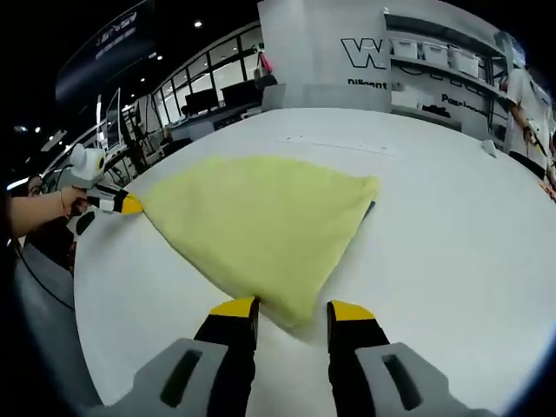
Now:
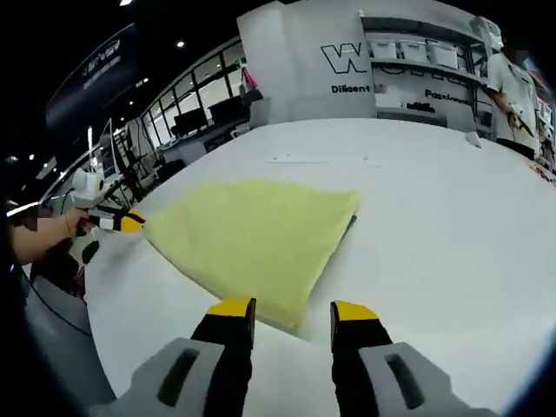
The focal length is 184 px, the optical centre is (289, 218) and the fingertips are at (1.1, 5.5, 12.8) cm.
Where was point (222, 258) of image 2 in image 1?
[223, 236]
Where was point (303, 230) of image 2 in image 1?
[317, 212]
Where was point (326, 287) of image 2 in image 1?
[341, 278]
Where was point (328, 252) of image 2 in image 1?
[346, 239]
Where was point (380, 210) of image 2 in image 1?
[398, 201]
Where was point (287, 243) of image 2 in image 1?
[299, 224]
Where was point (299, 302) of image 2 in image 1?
[308, 294]
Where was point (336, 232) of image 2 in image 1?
[354, 217]
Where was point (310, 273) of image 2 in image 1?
[324, 262]
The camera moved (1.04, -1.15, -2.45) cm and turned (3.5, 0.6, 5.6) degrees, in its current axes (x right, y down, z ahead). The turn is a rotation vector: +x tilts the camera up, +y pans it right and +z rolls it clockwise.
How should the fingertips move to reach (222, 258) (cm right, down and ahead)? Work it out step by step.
In image 1: (223, 236)
Lens distortion: small
Corrected for the turn = (223, 236) rotated by (-3.5, -0.6, -5.6) degrees = (223, 254)
Disparity in y = 254 - 258 = -4 px, too small to triangulate
Depth by eye ≈ 20.9 cm
Right of the camera ≈ -8.0 cm
Down from the camera ≈ 4.9 cm
From the fingertips = (right, down, depth) - fingertips = (-8.0, 4.9, 20.9) - (1.1, 5.5, 12.8) = (-9.1, -0.6, 8.1) cm
Would closing now pinch that exact spot? no
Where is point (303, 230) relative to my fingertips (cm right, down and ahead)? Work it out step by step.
In image 1: (317, 212)
Lens distortion: small
Corrected for the turn = (317, 212) rotated by (-3.5, -0.6, -5.6) degrees = (315, 221)
Disparity in x = 315 - 303 = 12 px
Pixels from centre = 315 - 289 = 26 px
Depth = (focal length × move right - pixels from centre × move ahead) / disparity = (184 × 1.04 - 26 × (-2.45)) / 12 = (191.36 - (-63.7)) / 12 = 255.06 / 12 = 21.3 cm
Right of the camera = (x - centre x) × depth / focal length = (303 - 289) × 21.3 / 184 = 1.6 cm
Down from the camera = (y - centre y) × depth / focal length = (230 - 218) × 21.3 / 184 = 1.4 cm
From the fingertips = (right, down, depth) - fingertips = (1.6, 1.4, 21.3) - (1.1, 5.5, 12.8) = (0.5, -4.1, 8.5) cm
Would closing now pinch that exact spot? no
